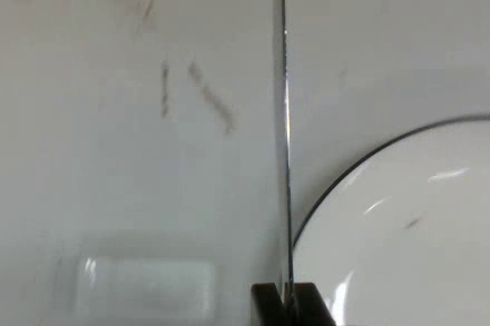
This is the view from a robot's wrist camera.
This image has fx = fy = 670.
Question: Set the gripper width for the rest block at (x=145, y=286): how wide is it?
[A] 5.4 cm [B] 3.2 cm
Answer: B

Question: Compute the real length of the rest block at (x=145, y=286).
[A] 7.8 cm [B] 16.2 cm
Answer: A

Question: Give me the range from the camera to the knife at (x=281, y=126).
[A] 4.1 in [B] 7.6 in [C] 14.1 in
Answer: C

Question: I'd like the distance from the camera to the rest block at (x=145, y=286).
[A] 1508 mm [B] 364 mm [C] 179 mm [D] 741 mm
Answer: B

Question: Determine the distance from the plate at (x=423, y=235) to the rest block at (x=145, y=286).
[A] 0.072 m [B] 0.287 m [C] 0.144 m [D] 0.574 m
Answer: C

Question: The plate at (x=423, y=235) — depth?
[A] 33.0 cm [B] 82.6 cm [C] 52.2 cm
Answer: A

